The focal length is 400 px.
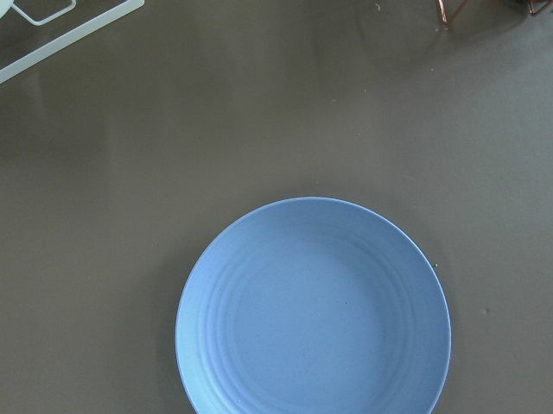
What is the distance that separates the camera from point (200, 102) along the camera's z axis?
376 millimetres

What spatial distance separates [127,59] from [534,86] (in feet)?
1.279

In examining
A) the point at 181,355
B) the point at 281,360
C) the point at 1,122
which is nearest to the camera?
the point at 181,355

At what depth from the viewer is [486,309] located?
1.176ft

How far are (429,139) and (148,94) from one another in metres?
0.267

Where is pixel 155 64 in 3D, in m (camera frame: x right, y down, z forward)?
(-0.114, -0.138, 0.380)

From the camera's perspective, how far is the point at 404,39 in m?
0.388

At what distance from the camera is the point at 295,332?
350mm

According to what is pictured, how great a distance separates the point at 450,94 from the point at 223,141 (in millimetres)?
220

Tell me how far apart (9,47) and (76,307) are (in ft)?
0.826

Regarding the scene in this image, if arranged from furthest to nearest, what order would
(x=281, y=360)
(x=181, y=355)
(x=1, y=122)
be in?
(x=1, y=122) → (x=281, y=360) → (x=181, y=355)

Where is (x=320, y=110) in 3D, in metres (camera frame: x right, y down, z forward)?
(0.041, -0.093, 0.378)

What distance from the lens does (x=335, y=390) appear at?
34.5cm

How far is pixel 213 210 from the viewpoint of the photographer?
1.197ft

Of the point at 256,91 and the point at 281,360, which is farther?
the point at 256,91

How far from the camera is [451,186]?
37.1cm

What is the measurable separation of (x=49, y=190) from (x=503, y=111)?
428mm

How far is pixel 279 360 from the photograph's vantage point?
347mm

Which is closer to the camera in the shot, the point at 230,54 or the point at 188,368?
the point at 188,368

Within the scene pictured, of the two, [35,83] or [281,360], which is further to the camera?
[35,83]

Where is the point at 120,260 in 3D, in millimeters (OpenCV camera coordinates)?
(-139, 45, 357)

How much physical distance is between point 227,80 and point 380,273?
22.7 centimetres

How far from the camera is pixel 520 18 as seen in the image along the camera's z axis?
1.291 feet
